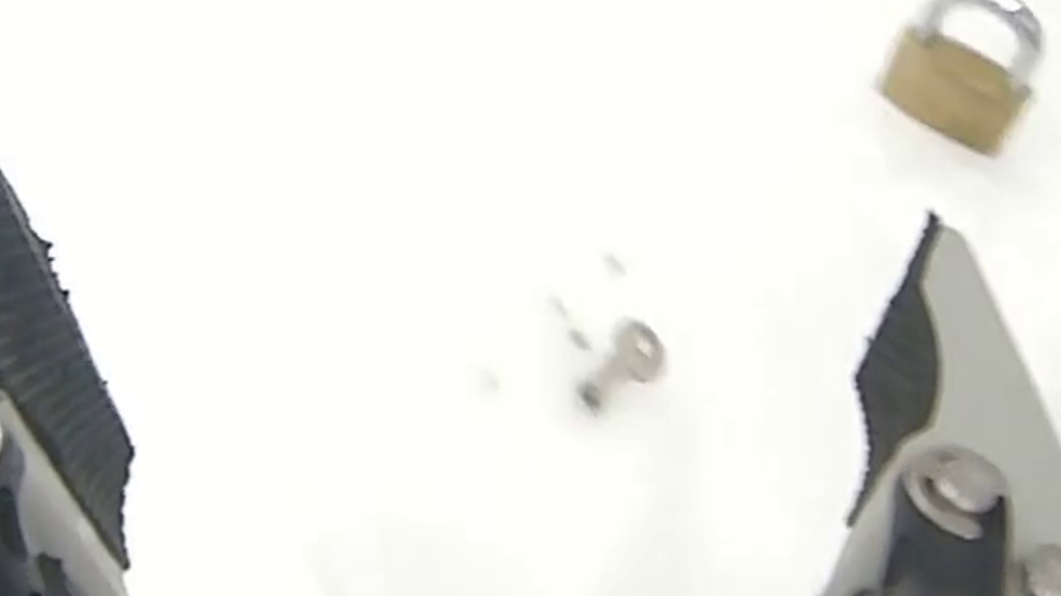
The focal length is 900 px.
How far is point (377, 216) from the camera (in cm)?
31.8
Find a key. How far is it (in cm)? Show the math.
Location: (623, 362)
Edges: (585, 404), (655, 334)
Apparent span = sqrt((655 - 585)**2 + (404 - 334)**2) = 99 px
True span ~ 3.1 cm
Distance = focal length * true span / apparent span = 900 * 3.1 / 99 = 28.2 cm
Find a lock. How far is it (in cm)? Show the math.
Location: (964, 73)
Edges: (907, 25), (1032, 95)
Apparent span = sqrt((1032 - 907)**2 + (95 - 25)**2) = 143 px
True span ~ 4.4 cm
Distance = focal length * true span / apparent span = 900 * 4.4 / 143 = 27.7 cm
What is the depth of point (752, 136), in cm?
31.3
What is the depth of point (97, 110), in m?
0.36
